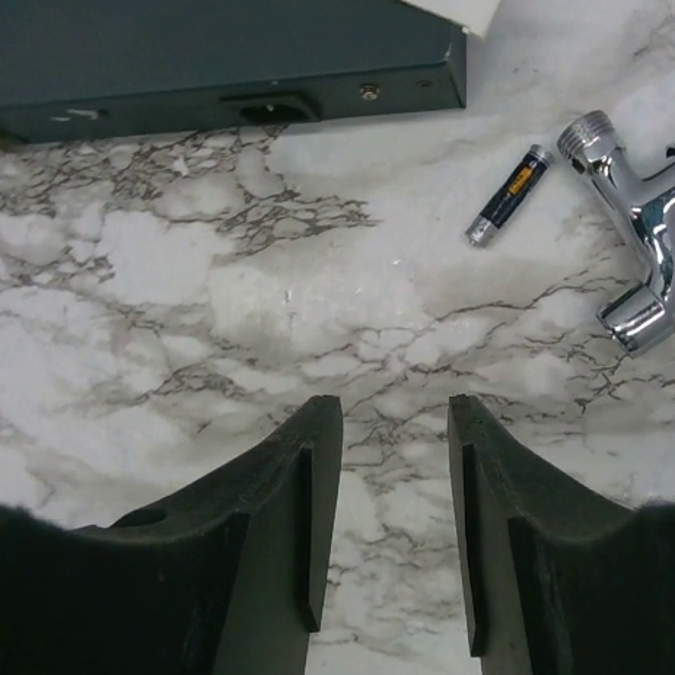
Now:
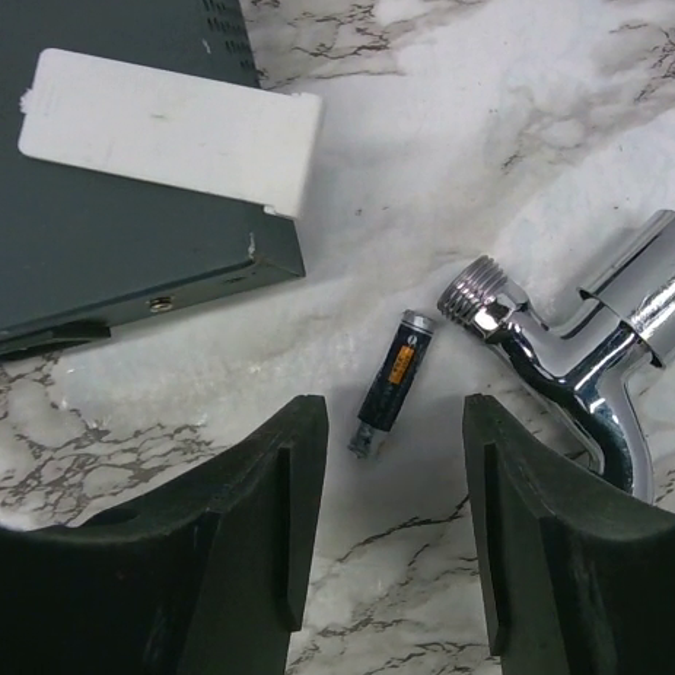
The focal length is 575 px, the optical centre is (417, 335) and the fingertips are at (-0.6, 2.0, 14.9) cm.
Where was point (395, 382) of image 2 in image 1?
[513, 192]
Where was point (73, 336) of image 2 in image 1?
[306, 104]
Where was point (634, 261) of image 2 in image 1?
out of view
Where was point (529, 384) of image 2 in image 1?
[613, 207]
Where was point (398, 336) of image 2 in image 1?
[523, 161]
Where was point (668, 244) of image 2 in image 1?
out of view
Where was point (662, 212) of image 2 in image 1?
out of view
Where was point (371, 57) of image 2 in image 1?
out of view
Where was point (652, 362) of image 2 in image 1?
out of view
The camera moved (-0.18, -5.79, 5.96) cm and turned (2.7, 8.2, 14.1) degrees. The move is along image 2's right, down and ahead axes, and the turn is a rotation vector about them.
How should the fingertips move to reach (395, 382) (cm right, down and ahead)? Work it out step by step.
Same point in image 1: (513, 192)
Lens distortion: small
With the camera's turn undone = (513, 192) rotated by (-2.7, -8.2, -14.1) degrees = (397, 213)
Shift in y = 213 - 382 = -169 px
Pixels from centre = 213 - 335 = -122 px
Depth = (focal length * move down - pixels from centre * move ahead) / shift = (575 * (-5.79) - (-122) * 5.96) / (-169) = (-3329.25 - (-727.12)) / (-169) = -2602.13 / (-169) = 15.4 cm
Right of the camera = (x - centre x) * depth / focal length = (395 - 417) * 15.4 / 575 = -0.6 cm
Down from the camera = (y - centre y) * depth / focal length = (382 - 335) * 15.4 / 575 = 1.3 cm
Offset = (right, down, depth) - fingertips = (-0.6, 1.3, 15.4) - (-0.6, 2.0, 14.9) = (0.0, -0.7, 0.5) cm
Would closing now pinch that exact spot? maybe
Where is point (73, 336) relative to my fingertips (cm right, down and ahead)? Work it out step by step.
Same point in image 1: (306, 104)
Lens distortion: small
With the camera's turn undone = (306, 104) rotated by (-2.7, -8.2, -14.1) degrees = (169, 170)
Shift in y = 170 - 336 = -166 px
Pixels from centre = 170 - 335 = -165 px
Depth = (focal length * move down - pixels from centre * move ahead) / shift = (575 * (-5.79) - (-165) * 5.96) / (-166) = (-3329.25 - (-983.4)) / (-166) = -2345.85 / (-166) = 14.1 cm
Right of the camera = (x - centre x) * depth / focal length = (73 - 417) * 14.1 / 575 = -8.4 cm
Down from the camera = (y - centre y) * depth / focal length = (336 - 335) * 14.1 / 575 = 0.0 cm
Offset = (right, down, depth) - fingertips = (-8.4, 0.0, 14.1) - (-0.6, 2.0, 14.9) = (-7.8, -2.0, -0.8) cm
Would closing now pinch that exact spot? no
